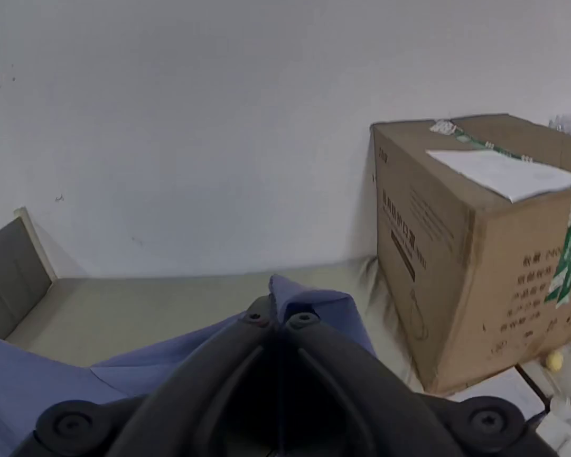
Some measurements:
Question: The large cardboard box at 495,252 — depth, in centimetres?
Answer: 40.6 centimetres

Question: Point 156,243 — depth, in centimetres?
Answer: 112.5 centimetres

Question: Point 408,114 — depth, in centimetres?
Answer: 88.4 centimetres

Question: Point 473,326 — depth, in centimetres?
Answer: 49.0 centimetres

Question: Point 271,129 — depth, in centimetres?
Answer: 91.3 centimetres

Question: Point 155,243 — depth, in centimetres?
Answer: 112.5 centimetres

